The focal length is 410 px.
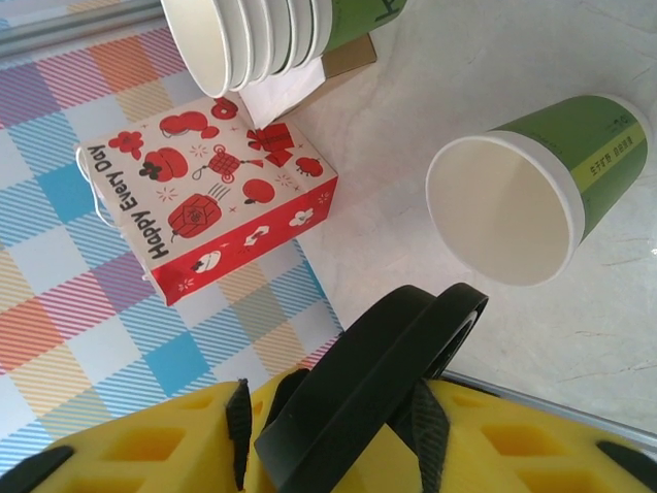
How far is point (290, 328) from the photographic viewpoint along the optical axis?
824 mm

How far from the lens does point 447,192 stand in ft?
0.802

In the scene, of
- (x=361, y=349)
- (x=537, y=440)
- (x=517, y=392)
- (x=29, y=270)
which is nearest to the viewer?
(x=537, y=440)

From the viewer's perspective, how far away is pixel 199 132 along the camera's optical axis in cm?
52.7

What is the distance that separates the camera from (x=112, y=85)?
2.354 feet

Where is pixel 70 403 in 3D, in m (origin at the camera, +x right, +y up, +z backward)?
(-0.422, -0.258, -0.652)

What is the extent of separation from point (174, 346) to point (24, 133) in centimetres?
43.4

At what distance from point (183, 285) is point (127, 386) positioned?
1.042 ft

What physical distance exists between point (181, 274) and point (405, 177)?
11.13 inches

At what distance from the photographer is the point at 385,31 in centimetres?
35.6

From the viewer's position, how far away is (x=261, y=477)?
0.406 ft

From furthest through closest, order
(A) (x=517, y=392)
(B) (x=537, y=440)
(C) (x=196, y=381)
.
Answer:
(C) (x=196, y=381)
(A) (x=517, y=392)
(B) (x=537, y=440)

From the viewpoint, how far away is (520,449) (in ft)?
0.230

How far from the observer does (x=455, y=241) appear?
25.0 cm

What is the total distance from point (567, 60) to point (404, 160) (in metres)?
0.184

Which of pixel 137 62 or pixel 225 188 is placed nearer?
pixel 225 188

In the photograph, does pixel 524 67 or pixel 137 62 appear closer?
pixel 524 67

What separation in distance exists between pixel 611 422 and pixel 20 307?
0.794 meters

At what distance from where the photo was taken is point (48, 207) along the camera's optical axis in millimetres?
661

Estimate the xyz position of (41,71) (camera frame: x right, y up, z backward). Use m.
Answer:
(-0.483, 0.295, -0.672)

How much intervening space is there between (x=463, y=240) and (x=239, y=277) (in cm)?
59.9

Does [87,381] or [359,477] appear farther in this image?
[87,381]

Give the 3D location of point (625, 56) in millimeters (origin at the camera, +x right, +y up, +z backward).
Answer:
(165, 106, -225)
